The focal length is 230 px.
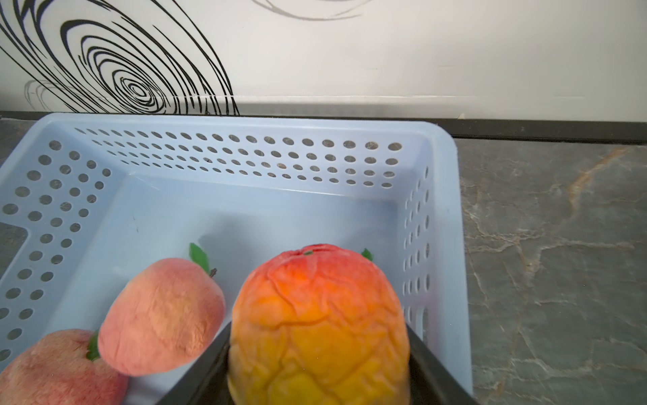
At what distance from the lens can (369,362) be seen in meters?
0.060

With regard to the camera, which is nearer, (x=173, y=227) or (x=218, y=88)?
(x=173, y=227)

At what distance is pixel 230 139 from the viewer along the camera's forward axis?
17.6 cm

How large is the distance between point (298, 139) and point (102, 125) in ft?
0.565

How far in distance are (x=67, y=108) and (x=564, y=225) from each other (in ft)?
2.169

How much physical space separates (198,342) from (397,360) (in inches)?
5.17

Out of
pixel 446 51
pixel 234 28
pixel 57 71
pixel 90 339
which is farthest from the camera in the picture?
pixel 57 71

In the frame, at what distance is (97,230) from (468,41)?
0.400 metres

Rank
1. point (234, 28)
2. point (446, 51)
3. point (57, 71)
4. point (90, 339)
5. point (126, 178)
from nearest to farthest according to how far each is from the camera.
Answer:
point (90, 339) < point (446, 51) < point (234, 28) < point (126, 178) < point (57, 71)

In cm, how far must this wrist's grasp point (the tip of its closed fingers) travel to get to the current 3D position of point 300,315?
3.8

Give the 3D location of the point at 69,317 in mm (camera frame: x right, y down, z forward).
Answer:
(-232, 102, 212)

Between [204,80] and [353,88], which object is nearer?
[353,88]

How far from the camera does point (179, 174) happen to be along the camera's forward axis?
0.795 feet

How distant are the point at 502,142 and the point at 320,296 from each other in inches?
9.28

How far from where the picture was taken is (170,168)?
23.6cm

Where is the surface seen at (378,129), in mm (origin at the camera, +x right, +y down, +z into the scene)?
(38, -41, 140)

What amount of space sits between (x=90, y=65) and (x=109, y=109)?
0.078 metres

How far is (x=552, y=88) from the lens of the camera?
20.8 centimetres

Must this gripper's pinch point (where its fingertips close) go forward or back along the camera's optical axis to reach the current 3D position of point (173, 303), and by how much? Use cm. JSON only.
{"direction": "forward", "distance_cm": 4.7}

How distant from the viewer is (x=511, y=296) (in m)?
0.163

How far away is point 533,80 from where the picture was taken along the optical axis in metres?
0.206

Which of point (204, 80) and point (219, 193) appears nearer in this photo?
point (219, 193)

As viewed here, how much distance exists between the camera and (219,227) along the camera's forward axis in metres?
0.220

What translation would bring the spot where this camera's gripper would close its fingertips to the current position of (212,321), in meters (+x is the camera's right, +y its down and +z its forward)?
(-0.070, 0.024, 0.056)

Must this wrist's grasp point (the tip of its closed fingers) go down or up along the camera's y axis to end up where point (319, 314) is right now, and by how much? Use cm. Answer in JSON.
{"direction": "up", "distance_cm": 2.1}

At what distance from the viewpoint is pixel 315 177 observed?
0.196 metres

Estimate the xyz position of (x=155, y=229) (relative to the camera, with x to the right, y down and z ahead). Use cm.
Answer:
(-16.6, 2.7, 23.2)
